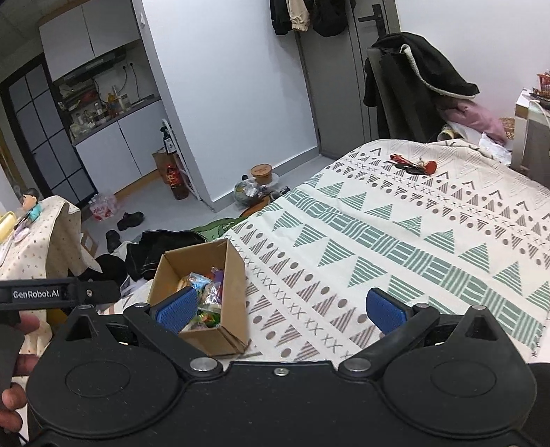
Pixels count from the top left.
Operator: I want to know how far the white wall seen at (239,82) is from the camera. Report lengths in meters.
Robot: 1.380 meters.
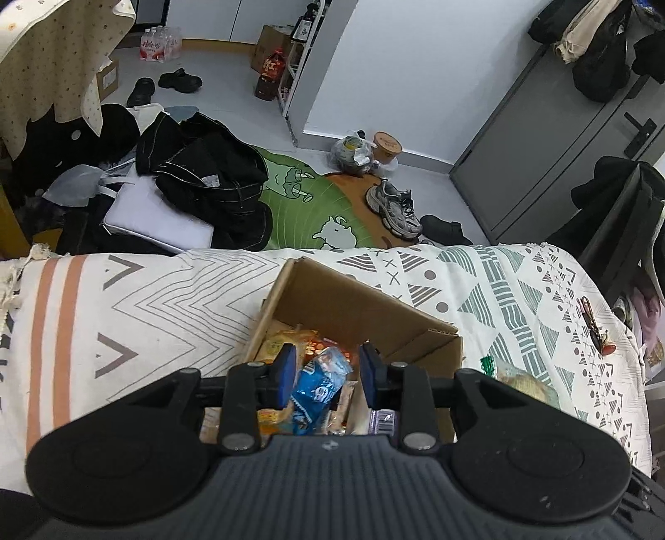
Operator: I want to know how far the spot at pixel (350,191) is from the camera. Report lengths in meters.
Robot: 1.165 meters.
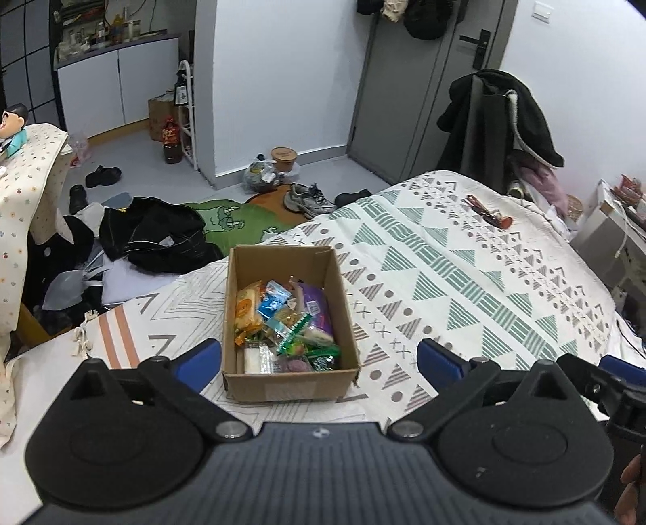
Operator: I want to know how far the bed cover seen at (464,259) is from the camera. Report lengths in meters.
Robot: 0.599 meters.
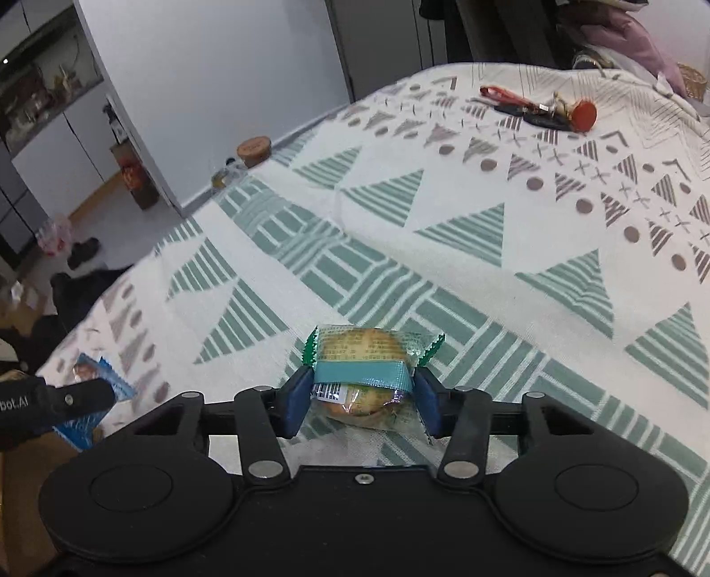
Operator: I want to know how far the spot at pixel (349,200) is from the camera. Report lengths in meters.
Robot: 0.274 meters.
